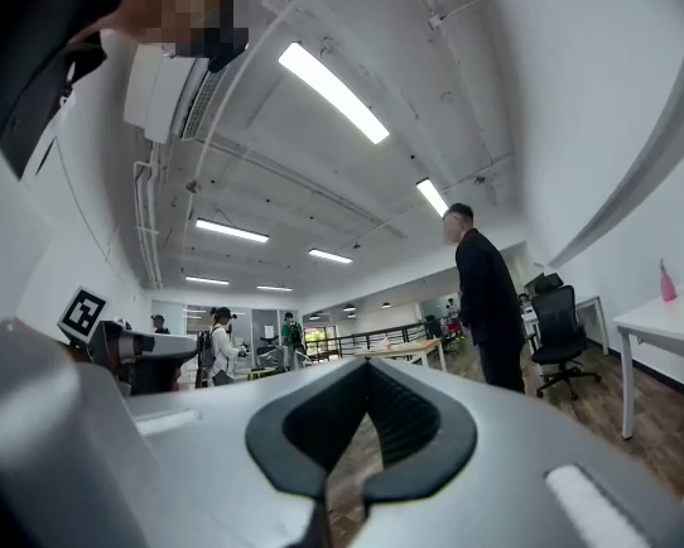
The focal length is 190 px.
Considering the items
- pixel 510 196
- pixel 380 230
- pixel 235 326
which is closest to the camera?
pixel 510 196

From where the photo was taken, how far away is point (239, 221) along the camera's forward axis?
13.221 feet

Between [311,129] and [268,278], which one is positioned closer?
[311,129]

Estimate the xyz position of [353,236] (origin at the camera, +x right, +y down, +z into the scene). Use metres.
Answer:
(0.321, -1.030, 5.168)

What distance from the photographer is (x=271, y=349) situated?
3498mm

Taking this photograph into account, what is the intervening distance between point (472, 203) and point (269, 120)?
422.2 centimetres

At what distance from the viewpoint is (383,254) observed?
218.98 inches

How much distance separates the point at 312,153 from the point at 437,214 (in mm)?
3187

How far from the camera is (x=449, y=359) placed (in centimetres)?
396.3

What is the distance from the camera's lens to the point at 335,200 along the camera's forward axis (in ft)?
10.906

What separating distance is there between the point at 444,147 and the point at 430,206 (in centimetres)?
168.6

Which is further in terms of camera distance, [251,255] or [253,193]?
[251,255]

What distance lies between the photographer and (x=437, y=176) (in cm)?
281.9

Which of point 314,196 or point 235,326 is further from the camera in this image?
point 235,326

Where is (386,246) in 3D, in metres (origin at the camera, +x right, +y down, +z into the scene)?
(1.324, -0.809, 5.479)

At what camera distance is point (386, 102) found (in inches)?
65.38

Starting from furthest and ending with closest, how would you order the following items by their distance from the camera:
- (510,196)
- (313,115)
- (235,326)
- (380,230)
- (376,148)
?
(235,326) → (380,230) → (510,196) → (376,148) → (313,115)

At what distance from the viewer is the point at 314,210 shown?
3965 millimetres

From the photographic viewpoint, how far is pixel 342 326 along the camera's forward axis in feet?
23.033

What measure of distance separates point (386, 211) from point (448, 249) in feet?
5.878

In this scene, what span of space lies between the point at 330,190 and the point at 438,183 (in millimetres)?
2000

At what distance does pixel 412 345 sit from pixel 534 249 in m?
3.207

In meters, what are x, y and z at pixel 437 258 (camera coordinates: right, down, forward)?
(2.352, -0.384, 4.315)
